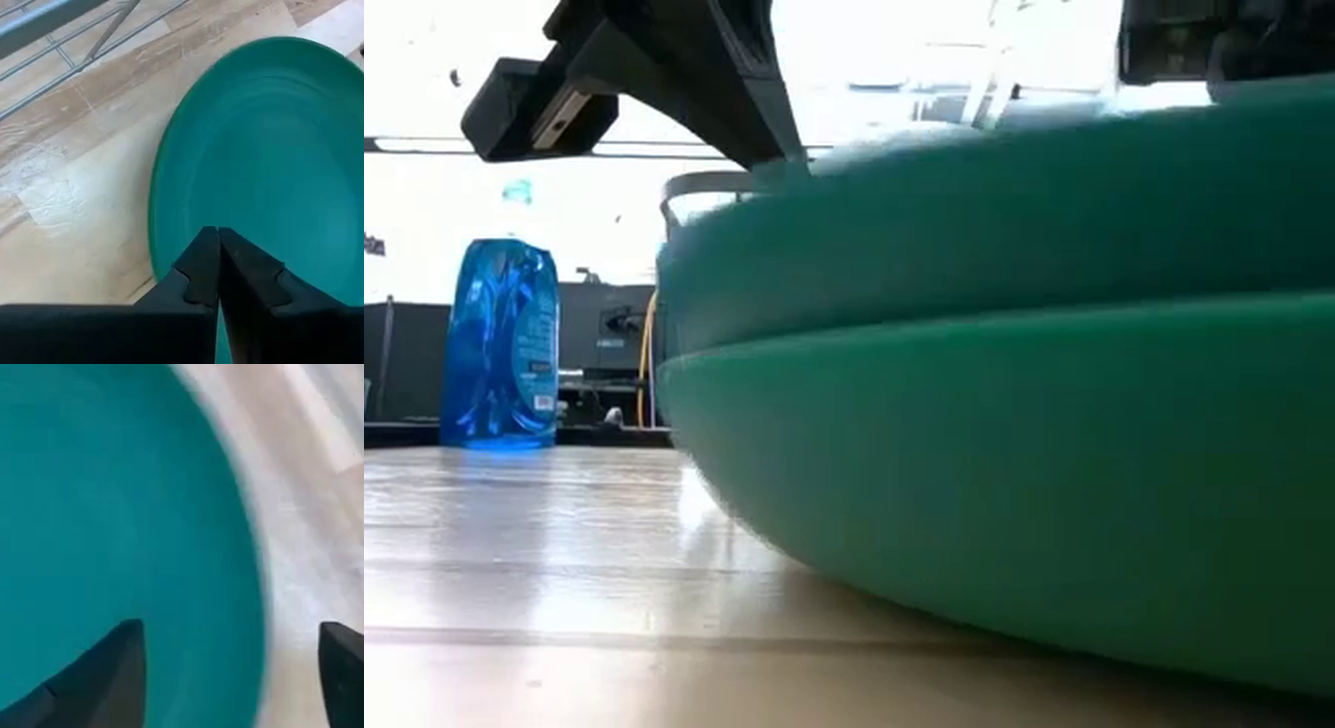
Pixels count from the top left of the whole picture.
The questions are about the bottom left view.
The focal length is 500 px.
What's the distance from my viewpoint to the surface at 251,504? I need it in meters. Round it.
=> Somewhere near 0.19 m.
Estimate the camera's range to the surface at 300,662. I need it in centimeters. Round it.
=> Its depth is about 18 cm.
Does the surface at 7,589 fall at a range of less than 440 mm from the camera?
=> Yep
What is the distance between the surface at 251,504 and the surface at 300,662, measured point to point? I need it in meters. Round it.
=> My estimate is 0.06 m.
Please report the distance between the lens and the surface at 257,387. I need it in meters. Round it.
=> That's 0.20 m.
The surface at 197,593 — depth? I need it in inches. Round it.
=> The surface at 197,593 sits about 7 in away.
